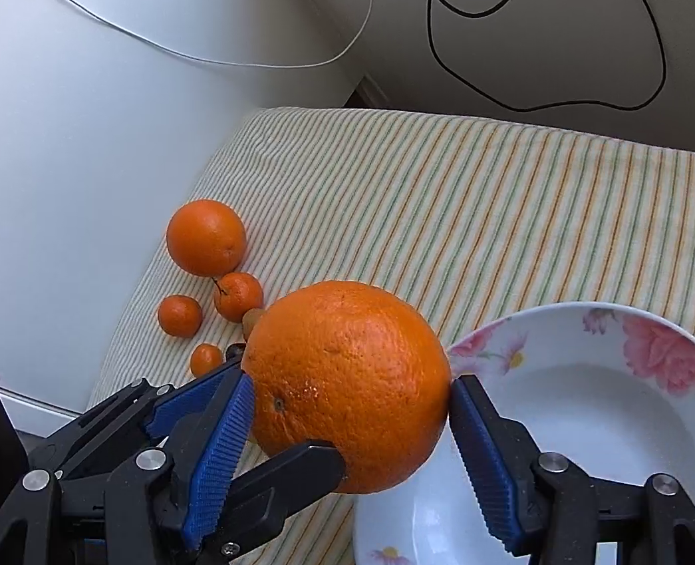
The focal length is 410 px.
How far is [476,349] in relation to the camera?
0.17m

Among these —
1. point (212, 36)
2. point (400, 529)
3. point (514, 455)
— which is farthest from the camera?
point (212, 36)

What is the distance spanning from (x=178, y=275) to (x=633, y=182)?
1.262 ft

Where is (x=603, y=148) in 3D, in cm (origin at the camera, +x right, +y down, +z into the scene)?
(15.2, -7.8, 19.8)

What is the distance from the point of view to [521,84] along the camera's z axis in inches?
16.09

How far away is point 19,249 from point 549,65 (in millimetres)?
587

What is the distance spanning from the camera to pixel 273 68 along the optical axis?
18.18 inches

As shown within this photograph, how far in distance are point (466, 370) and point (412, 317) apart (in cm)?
6.8

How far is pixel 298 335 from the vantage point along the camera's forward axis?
0.11 m

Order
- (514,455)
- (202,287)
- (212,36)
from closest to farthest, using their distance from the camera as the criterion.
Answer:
(514,455)
(202,287)
(212,36)

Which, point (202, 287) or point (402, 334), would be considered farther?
point (202, 287)

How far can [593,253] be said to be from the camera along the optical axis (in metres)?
0.18

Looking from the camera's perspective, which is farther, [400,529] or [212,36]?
[212,36]

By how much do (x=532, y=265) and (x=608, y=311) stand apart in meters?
0.06

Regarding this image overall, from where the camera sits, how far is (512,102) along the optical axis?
1.454ft

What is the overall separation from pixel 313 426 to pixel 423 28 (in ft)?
1.51

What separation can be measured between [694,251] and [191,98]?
0.47 metres

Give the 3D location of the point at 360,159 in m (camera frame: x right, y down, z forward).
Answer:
(0.010, -0.094, 0.305)

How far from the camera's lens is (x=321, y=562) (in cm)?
19.0

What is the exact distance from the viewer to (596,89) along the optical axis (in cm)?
34.8

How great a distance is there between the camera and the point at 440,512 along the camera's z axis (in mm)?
165

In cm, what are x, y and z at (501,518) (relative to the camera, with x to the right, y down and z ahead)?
(3.1, 4.8, 6.9)

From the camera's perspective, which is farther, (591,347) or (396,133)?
(396,133)
